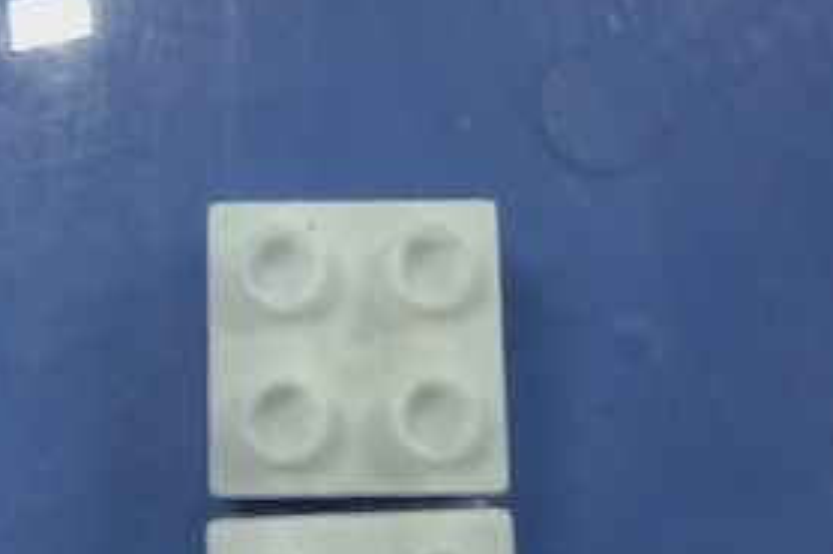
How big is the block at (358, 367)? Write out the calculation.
Physical size ≈ 3.1 cm
Edge pixels: (358, 202), (358, 492)
Size in the image = 492 − 202 = 290 px
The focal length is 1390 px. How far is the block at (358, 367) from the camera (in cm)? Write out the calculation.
Distance from the camera = focal length × physical size ÷ size in the image = 1390 × 3.1 ÷ 290 = 14.9 cm
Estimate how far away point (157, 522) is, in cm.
16.3
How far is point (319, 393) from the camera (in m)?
0.143
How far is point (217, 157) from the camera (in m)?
0.171
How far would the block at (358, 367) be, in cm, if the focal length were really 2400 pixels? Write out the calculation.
Distance from the camera = focal length × physical size ÷ size in the image = 2400 × 3.1 ÷ 290 = 25.7 cm
